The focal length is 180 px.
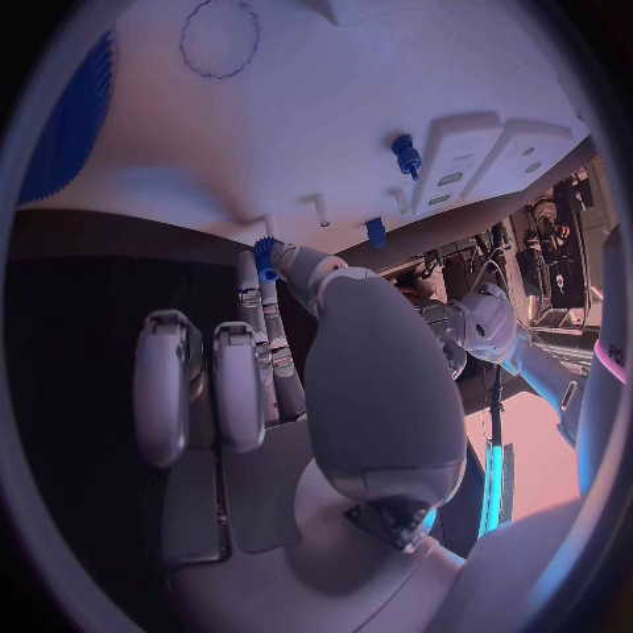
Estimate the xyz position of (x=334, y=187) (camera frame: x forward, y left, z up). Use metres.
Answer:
(0.115, -0.016, 0.074)

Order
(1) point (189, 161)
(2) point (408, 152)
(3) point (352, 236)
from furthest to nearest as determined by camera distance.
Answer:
(3) point (352, 236)
(2) point (408, 152)
(1) point (189, 161)

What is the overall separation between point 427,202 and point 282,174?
0.151 meters

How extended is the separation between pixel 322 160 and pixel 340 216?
0.077 metres

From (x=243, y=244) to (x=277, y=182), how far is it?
0.238ft

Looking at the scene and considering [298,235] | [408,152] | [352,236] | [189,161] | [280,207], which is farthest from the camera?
[352,236]

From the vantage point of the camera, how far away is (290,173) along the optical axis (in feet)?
0.299

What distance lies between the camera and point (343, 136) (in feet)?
0.242

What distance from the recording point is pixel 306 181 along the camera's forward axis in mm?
102

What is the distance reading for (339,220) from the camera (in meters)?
0.168

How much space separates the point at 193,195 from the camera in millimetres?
76

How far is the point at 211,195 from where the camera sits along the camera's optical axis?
83mm

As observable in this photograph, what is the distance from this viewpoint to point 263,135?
0.203ft

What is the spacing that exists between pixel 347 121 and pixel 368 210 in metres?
0.105

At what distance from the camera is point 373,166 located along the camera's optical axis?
101 millimetres

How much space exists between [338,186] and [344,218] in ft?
0.177

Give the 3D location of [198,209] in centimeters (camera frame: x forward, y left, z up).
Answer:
(8.7, 6.9, 5.2)

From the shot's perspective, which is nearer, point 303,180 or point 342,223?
point 303,180

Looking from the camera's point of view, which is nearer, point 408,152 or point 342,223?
point 408,152

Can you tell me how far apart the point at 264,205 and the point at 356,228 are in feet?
0.414

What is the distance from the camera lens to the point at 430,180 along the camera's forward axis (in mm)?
108

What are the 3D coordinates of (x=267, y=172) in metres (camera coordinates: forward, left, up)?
(0.084, 0.025, 0.064)
